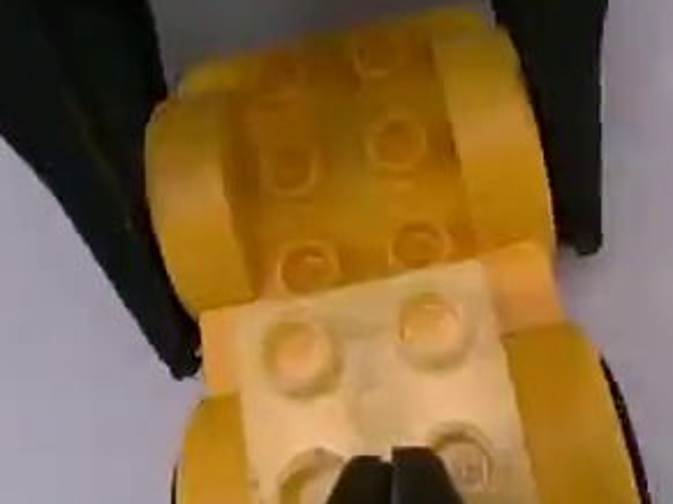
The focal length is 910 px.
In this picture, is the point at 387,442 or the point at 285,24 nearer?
the point at 387,442

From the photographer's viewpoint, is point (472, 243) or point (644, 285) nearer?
point (472, 243)

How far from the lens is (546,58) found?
4.50 inches

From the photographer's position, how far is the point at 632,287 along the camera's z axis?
14.4cm

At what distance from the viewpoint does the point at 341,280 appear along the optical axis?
125mm

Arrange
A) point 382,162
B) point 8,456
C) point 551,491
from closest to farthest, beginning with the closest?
1. point 551,491
2. point 382,162
3. point 8,456

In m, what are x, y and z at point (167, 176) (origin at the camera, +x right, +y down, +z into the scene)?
(-0.023, -0.010, 0.123)

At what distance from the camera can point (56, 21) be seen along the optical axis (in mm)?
111

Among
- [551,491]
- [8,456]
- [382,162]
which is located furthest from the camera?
[8,456]

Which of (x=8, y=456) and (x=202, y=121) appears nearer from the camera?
(x=202, y=121)

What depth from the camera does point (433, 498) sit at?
8.1 cm

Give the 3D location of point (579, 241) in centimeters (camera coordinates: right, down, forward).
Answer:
(3.7, -0.2, 13.7)

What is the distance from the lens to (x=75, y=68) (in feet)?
0.372

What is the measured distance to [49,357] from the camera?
6.29 inches

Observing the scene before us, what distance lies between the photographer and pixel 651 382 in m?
0.139

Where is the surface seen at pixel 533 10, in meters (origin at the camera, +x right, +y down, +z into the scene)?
(0.025, -0.031, 0.111)

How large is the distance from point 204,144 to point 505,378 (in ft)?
0.165

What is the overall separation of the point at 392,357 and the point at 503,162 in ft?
0.097

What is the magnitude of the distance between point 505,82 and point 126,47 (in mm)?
58

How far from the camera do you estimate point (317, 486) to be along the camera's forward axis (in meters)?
0.111

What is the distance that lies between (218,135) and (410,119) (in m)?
0.027

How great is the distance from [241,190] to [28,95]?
3.1 centimetres
